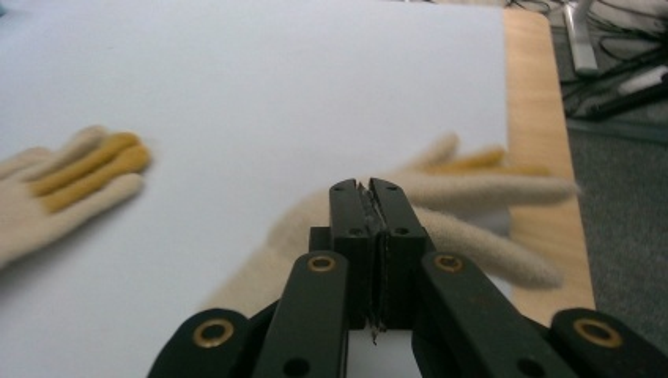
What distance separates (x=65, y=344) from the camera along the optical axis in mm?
166

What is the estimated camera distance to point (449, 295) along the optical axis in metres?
0.064

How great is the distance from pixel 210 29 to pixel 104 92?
0.116m

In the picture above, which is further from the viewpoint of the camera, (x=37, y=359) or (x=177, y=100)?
(x=177, y=100)

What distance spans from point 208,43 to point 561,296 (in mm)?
339

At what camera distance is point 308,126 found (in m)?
0.245

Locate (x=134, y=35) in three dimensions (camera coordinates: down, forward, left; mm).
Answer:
(-154, 340, 199)

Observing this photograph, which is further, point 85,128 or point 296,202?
point 85,128

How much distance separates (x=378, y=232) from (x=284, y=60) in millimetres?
250

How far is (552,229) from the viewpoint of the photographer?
203 mm

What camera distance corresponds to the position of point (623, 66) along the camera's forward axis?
1482 millimetres

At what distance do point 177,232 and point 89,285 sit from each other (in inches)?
2.02

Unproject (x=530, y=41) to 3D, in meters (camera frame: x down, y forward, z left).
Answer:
(-0.142, 0.329, -0.191)

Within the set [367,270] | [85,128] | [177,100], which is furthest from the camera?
[177,100]

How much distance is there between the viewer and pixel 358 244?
8.2 centimetres

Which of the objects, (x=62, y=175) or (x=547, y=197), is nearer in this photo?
(x=547, y=197)

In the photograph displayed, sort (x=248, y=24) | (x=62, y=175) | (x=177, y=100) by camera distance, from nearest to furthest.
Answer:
(x=62, y=175), (x=177, y=100), (x=248, y=24)

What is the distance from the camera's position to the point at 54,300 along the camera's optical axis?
18.0 cm

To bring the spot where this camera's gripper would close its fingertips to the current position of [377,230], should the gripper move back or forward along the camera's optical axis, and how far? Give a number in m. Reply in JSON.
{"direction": "back", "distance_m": 0.026}

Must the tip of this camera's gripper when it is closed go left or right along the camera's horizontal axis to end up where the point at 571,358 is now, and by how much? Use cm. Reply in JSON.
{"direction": "right", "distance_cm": 2.9}

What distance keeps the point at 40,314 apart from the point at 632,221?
1.357 m

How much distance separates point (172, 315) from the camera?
0.171 metres

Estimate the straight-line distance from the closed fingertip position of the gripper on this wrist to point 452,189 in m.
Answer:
0.086

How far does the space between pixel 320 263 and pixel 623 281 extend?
117.6 centimetres

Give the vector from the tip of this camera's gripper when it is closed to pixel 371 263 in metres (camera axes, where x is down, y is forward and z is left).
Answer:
(0.012, -0.030, 0.000)

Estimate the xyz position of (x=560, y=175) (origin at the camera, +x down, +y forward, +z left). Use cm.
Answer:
(-0.9, 23.0, -15.3)

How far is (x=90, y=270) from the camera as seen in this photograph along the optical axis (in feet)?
0.618
